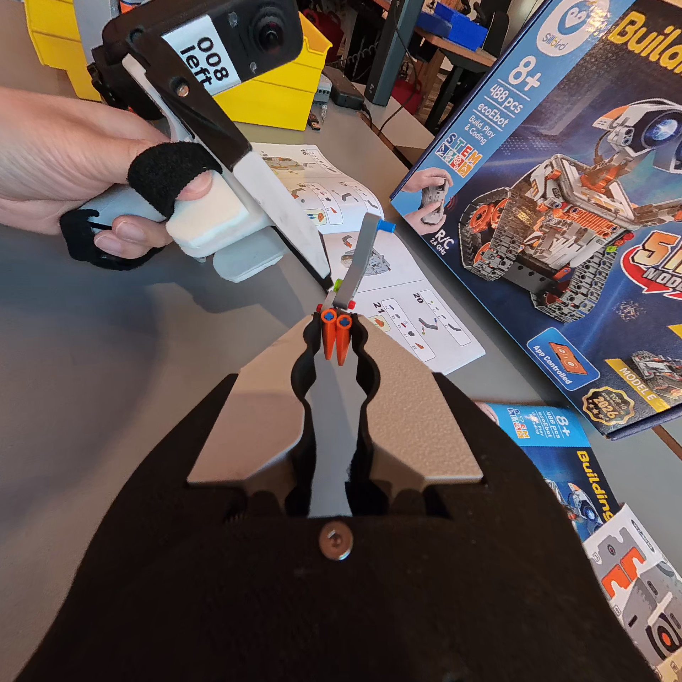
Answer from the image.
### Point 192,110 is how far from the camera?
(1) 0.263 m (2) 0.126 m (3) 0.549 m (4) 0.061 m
2

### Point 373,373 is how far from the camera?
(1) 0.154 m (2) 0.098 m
2

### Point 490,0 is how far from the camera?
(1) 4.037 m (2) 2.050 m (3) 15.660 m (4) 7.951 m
2

